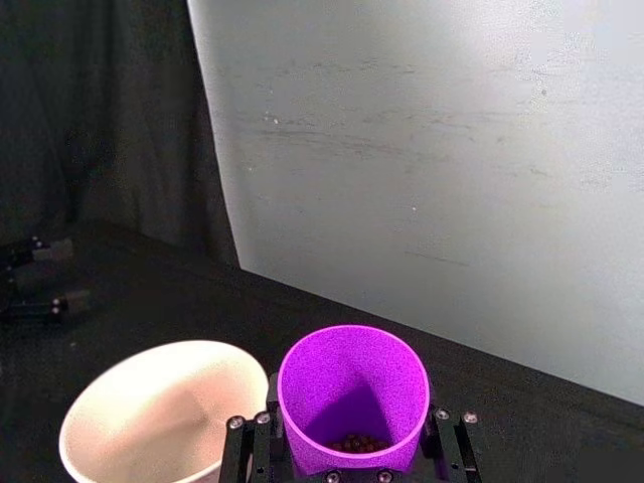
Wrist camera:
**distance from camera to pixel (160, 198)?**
0.937 m

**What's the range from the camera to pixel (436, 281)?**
0.773 m

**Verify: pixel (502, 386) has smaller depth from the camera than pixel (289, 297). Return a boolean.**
true

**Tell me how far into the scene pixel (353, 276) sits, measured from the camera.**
0.882 m

